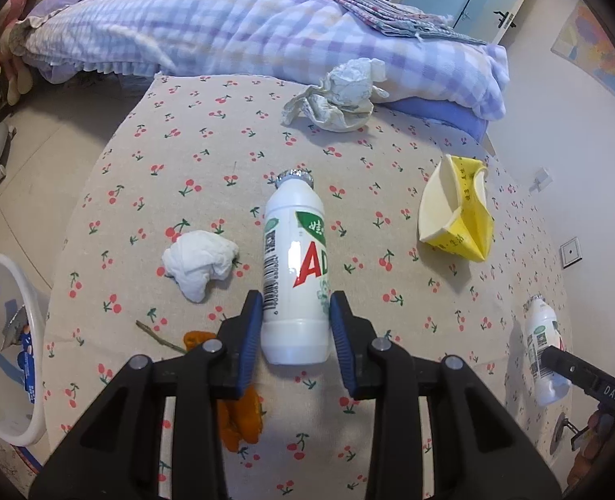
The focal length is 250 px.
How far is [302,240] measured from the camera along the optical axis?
0.406 feet

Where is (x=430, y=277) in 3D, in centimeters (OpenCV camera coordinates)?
(10.1, 2.4, 18.6)

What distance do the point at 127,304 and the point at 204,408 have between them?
108 millimetres

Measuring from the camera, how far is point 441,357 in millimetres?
159

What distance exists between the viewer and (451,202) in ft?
0.728

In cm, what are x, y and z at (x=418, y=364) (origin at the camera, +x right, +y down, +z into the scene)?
(3.8, 3.9, 7.2)

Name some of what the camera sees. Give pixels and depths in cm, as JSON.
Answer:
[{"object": "checked blanket", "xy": [233, 27], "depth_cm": 24.2}, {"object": "yellow paper carton", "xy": [457, 215], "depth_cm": 17.4}, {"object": "white tissue ball", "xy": [201, 267], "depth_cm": 12.3}, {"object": "bottle", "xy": [296, 273], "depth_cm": 11.5}, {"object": "cherry bed sheet", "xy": [209, 152], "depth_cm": 17.9}, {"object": "thin twig", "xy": [157, 338], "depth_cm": 11.6}]

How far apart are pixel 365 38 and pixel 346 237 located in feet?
0.774

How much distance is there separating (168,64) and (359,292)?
0.460 m

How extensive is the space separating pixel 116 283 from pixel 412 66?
1.115 feet

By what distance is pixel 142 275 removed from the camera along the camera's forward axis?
0.129 metres

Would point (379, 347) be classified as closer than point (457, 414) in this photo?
No

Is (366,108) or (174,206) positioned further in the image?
(366,108)

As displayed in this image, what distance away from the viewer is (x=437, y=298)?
180mm

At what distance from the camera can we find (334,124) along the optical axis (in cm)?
20.7

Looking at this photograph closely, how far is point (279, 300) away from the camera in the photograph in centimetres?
10.9

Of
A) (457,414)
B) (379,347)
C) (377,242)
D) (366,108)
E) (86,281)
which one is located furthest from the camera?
(366,108)

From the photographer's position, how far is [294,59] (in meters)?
0.239
